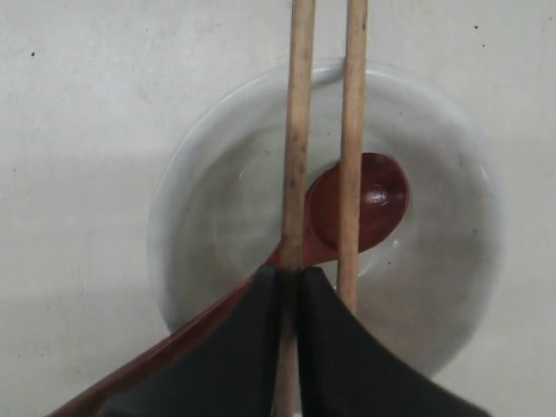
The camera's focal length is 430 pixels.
**As seen in the photo, which lies farther from the camera: the chopstick near [297, 130] or the spoon near [373, 195]?**
the spoon

**What distance is there between the spot at [543, 182] and the chopstick near [297, 130]?**
about 0.165 m

**checking depth order, the bowl near [174, 200] or the spot at [256, 144] nearer the camera?**
the bowl near [174, 200]

**Roughly how far is the spot at [458, 280] from the spoon near [373, 195] in the actual scene?**
about 0.047 m

